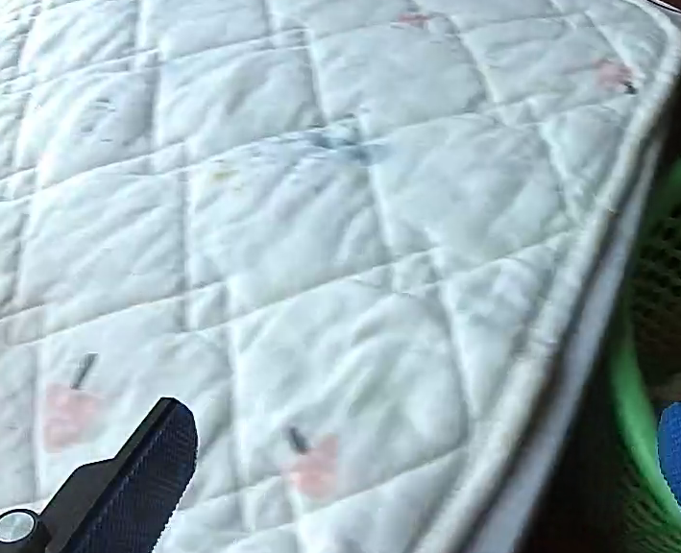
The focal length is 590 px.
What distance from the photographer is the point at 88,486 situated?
0.276ft

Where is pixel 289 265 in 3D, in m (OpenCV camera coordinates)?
(-0.019, -0.004, 0.219)

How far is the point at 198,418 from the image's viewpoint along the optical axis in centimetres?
19.2

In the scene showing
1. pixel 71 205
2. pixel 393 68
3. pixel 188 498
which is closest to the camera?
pixel 188 498

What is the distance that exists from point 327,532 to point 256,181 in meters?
0.140

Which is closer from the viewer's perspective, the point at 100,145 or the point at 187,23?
the point at 100,145

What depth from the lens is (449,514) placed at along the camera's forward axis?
6.79 inches

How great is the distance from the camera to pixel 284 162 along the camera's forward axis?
0.804ft

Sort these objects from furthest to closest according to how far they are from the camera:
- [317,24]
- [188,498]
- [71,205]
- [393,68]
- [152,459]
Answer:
[317,24] > [393,68] > [71,205] > [188,498] > [152,459]

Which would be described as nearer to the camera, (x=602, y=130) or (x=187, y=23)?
(x=602, y=130)

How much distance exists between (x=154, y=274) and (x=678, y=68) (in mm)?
276

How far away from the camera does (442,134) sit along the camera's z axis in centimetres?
24.6

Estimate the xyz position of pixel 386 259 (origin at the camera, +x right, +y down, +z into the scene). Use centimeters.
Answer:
(1.7, -0.6, 21.8)

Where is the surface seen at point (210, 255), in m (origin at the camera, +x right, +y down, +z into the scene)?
(-0.050, -0.008, 0.225)

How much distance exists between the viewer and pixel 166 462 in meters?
0.103

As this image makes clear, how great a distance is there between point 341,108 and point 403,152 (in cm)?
3.8

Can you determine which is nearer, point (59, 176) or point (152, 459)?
point (152, 459)

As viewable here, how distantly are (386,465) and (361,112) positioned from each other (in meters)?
0.154

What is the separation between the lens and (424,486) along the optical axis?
6.94 inches

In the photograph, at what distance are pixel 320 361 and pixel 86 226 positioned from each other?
0.119 metres

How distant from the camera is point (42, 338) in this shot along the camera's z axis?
211 millimetres

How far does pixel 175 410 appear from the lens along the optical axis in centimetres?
10.8

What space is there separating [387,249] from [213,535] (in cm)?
11.9
